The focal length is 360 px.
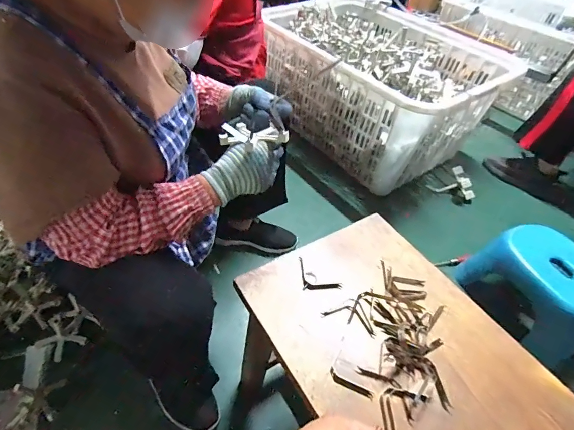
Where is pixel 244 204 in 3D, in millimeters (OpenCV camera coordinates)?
(-122, -30, 1005)

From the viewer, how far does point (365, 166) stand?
4.132 ft

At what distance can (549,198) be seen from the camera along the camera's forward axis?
139.5 centimetres

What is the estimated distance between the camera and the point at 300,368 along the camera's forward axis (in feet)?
1.579

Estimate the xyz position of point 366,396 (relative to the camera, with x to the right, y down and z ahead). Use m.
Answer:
(0.092, 0.218, 0.472)

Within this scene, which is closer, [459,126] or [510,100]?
[459,126]

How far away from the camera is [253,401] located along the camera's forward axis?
0.808m

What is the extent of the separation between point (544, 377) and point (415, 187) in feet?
3.035

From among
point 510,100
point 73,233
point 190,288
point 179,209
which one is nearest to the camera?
point 73,233

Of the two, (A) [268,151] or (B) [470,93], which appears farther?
(B) [470,93]

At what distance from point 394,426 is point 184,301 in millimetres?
596

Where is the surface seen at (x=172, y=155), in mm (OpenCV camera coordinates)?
(-181, -95, 552)

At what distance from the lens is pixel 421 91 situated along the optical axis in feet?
3.582

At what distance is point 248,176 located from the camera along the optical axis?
57.2 cm

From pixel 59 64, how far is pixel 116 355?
0.690m

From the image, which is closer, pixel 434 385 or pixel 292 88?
pixel 434 385

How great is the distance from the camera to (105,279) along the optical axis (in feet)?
2.881

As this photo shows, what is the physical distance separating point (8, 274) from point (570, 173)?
1732 millimetres

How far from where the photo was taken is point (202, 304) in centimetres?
93.0

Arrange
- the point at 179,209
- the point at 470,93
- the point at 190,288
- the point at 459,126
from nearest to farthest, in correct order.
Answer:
the point at 179,209 < the point at 190,288 < the point at 470,93 < the point at 459,126

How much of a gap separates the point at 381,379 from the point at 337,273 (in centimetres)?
15.0

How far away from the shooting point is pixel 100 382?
2.629ft

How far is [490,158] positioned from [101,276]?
1392 mm
